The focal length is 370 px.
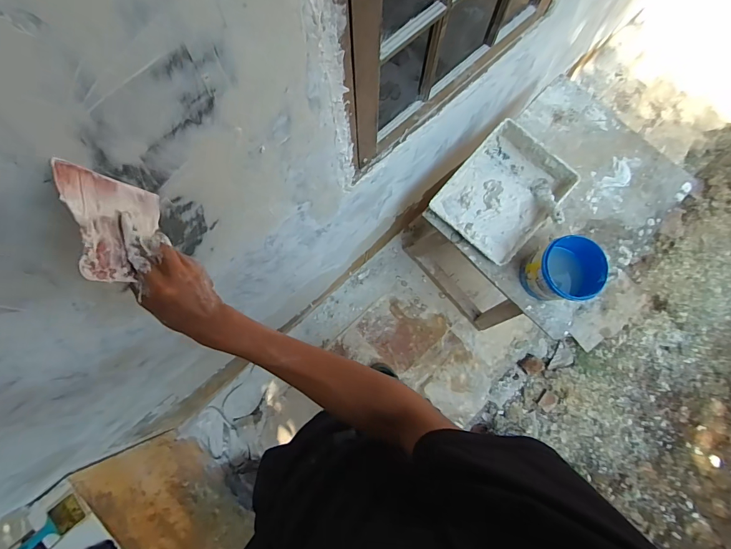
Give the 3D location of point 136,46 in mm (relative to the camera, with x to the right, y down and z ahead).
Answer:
(-183, -182, 294)

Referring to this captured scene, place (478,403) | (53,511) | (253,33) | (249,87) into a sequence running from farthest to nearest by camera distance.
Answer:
(478,403)
(53,511)
(249,87)
(253,33)

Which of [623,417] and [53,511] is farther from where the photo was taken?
[623,417]

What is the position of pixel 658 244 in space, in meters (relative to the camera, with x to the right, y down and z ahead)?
(1.490, -0.154, 1.863)

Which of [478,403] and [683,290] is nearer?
[478,403]

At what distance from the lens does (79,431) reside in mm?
793

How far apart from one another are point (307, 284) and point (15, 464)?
0.781m

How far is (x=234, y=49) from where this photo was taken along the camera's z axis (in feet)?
1.178

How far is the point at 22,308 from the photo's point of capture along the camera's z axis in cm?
41.5

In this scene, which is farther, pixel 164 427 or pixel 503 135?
pixel 164 427

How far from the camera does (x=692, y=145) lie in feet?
6.041

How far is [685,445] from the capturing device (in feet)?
5.398

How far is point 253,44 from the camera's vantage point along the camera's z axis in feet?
1.221

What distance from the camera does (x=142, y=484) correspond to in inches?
43.23

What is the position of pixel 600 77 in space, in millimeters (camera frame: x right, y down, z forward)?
(1188, -999, 1857)

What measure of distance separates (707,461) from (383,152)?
1997 millimetres

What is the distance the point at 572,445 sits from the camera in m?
1.635

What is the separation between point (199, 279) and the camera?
1.324 feet

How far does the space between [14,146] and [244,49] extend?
214 mm

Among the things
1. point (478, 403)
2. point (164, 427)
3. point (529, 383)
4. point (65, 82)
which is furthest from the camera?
point (529, 383)

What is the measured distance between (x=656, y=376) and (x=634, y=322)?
10.22 inches

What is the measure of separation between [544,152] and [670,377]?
1.366m

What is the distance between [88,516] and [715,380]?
8.073ft
